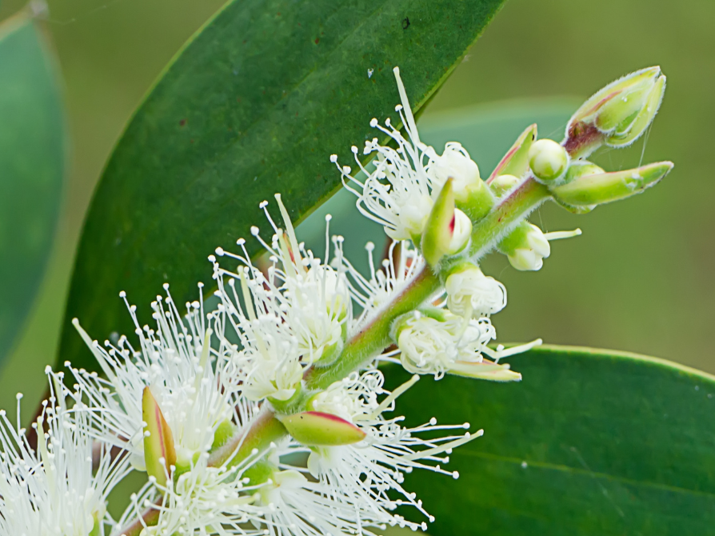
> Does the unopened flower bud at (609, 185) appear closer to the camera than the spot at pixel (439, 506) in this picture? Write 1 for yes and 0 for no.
1
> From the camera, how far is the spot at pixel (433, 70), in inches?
6.6 inches
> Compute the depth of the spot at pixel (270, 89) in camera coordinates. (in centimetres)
17.9 centimetres
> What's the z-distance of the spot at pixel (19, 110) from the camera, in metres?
0.243 metres
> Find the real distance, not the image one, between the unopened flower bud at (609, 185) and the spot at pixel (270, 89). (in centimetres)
4.5 centimetres
